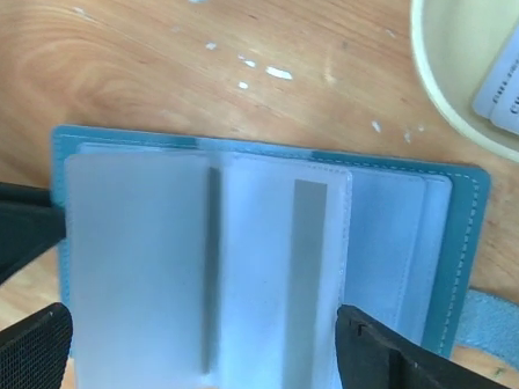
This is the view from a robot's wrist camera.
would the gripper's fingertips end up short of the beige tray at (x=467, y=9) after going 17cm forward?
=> No.
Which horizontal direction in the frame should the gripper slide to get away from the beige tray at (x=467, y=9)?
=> left
